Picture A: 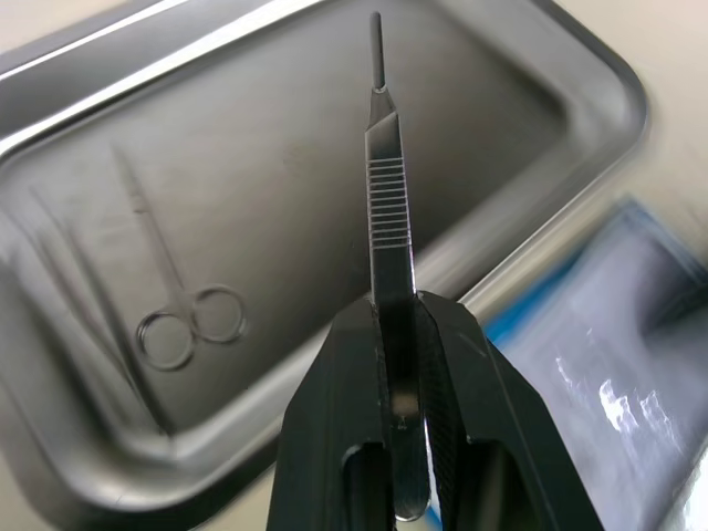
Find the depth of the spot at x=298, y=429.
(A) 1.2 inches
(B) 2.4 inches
(B) 2.4 inches

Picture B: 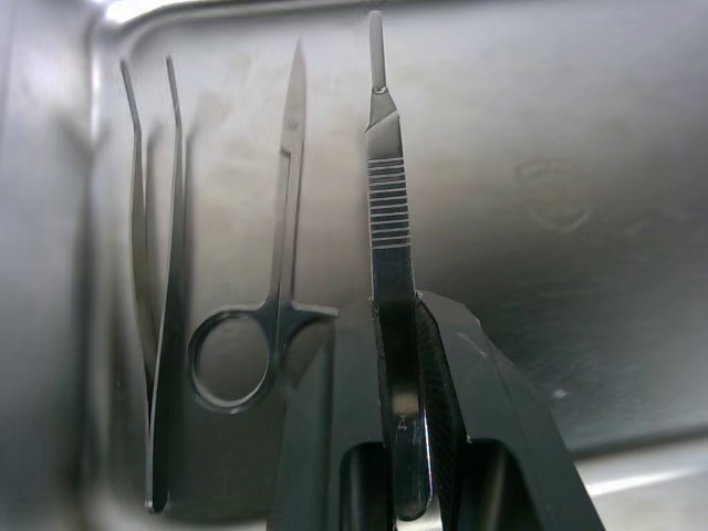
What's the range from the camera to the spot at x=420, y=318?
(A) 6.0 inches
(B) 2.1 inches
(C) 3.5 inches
(C) 3.5 inches

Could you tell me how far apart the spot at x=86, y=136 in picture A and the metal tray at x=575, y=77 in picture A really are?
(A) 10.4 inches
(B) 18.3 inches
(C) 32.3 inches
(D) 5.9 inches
(A) 10.4 inches

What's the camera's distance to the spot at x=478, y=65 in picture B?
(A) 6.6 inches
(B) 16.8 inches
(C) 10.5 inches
(A) 6.6 inches

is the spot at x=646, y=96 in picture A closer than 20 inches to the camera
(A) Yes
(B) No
(A) Yes

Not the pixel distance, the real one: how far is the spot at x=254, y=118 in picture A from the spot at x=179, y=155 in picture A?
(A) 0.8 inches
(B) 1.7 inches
(B) 1.7 inches

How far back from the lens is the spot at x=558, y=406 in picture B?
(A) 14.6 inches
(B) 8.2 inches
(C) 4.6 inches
(C) 4.6 inches

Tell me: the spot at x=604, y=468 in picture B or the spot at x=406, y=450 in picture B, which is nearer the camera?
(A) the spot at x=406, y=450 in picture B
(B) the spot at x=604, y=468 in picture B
(A) the spot at x=406, y=450 in picture B

